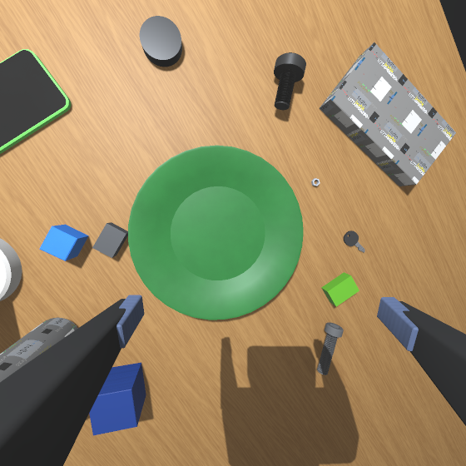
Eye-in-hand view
hand-frame displacement to the bolt located at (287, 74) = Right 5.3 centimeters, then up 15.6 centimeters, then forward 24.9 centimeters
left-right and up-down from the gripper's centerline to the block located at (119, 400) = Left 14.6 centimeters, then down 21.3 centimeters
planar end effector move to the nut = Right 10.5 centimeters, then up 2.8 centimeters
axial distance tip to the plate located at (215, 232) = 22.0 centimeters
fingertip-to-key distance = 30.3 centimeters
point (270, 18) in-plane TCP correction = Right 3.3 centimeters, then up 23.0 centimeters
the block located at (340, 289) from gripper fingertips = 28.6 centimeters
distance, fingertips to the block located at (63, 242) = 26.7 centimeters
